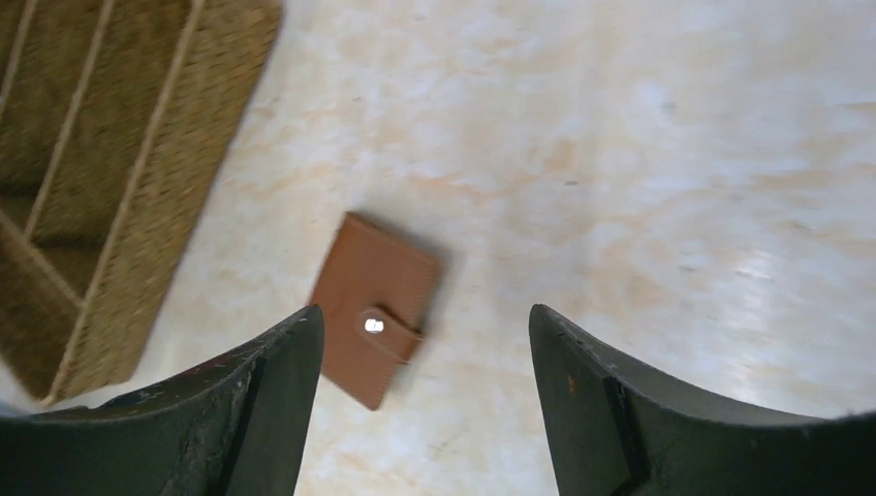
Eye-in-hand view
- the brown card holder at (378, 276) offset from gripper (L/R): 3 centimetres to the left
